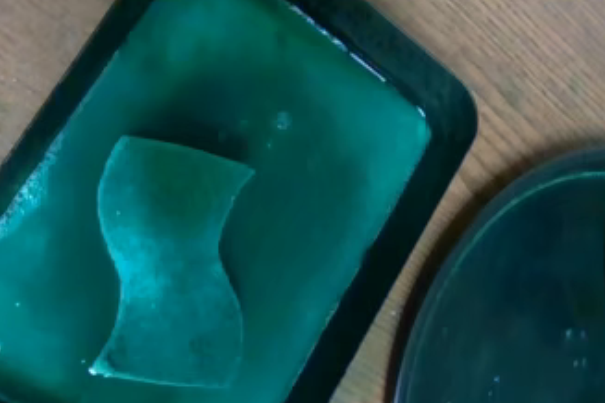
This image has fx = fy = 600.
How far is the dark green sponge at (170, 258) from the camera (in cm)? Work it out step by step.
Real size ≈ 11.5 cm
Edges: (163, 382), (177, 146)
Size in the image = sqrt((177 - 163)^2 + (382 - 146)^2) = 236 px
Distance = focal length * real size / size in the image = 600 * 11.5 / 236 = 29.2 cm
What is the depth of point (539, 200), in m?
0.388
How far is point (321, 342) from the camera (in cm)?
34.4
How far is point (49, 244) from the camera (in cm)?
29.0
